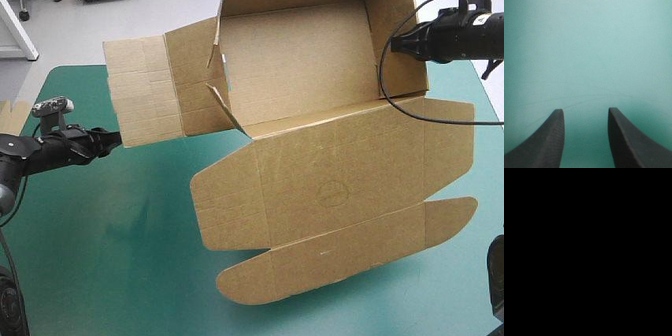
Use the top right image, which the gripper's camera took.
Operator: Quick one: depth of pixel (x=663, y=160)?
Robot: About 6.3 cm.
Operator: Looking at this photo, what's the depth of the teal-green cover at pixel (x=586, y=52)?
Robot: About 30.2 cm.
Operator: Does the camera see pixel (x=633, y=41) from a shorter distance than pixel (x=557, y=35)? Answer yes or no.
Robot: No.
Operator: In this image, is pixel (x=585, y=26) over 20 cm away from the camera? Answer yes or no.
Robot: Yes.
